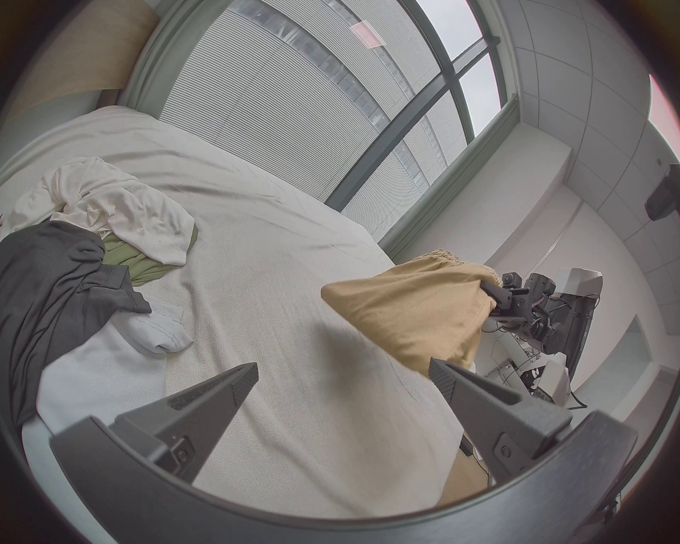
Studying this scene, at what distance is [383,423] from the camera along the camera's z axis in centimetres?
25.9

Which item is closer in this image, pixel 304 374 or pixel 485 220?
pixel 304 374

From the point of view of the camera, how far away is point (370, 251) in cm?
110.3

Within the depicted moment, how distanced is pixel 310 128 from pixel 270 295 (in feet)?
3.949

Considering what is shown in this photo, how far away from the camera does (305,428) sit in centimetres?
18.6

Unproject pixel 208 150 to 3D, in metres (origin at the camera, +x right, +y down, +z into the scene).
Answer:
(-0.571, -0.532, 0.599)

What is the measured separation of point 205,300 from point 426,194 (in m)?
1.989

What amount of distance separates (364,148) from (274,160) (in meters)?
0.713

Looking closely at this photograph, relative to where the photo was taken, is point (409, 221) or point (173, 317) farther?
point (409, 221)

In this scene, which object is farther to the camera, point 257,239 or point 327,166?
point 327,166

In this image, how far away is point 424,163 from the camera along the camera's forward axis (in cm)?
151.0

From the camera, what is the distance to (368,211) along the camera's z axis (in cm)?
164.0

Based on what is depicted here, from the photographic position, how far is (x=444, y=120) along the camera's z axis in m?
1.249

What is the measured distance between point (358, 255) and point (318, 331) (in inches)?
22.58

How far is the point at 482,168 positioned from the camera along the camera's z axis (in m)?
1.637

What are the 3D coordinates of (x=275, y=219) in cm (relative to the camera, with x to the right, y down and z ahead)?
(-20.2, -16.8, 54.2)

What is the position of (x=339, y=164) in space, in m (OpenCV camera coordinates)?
(-0.006, -0.841, 1.294)

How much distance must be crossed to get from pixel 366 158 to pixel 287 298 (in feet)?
4.565

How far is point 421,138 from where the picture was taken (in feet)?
4.275

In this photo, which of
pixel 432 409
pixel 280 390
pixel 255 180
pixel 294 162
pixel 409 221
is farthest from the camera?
pixel 409 221

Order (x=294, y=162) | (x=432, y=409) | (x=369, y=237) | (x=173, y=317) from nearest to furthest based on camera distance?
(x=173, y=317)
(x=432, y=409)
(x=294, y=162)
(x=369, y=237)

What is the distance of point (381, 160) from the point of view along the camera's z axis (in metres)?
1.278

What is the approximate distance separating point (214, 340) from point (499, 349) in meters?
2.966
